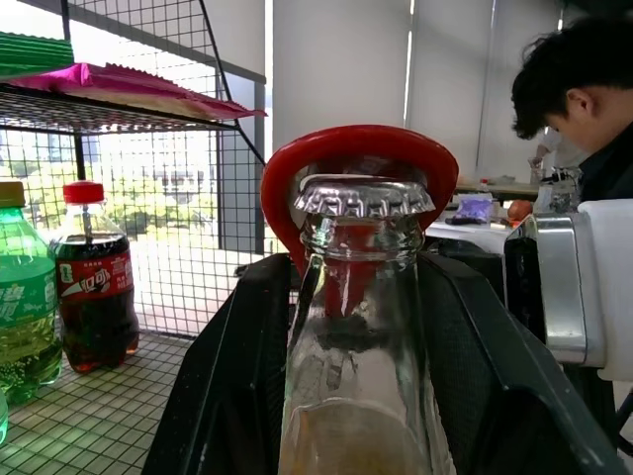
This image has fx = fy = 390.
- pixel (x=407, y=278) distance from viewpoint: 9.0 centimetres
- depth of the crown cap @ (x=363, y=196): 8.1 centimetres
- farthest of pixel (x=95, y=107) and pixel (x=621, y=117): Pixel (x=621, y=117)
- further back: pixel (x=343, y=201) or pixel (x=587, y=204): Pixel (x=587, y=204)
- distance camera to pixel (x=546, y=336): 10.4 centimetres
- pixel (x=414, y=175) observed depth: 9.0 centimetres
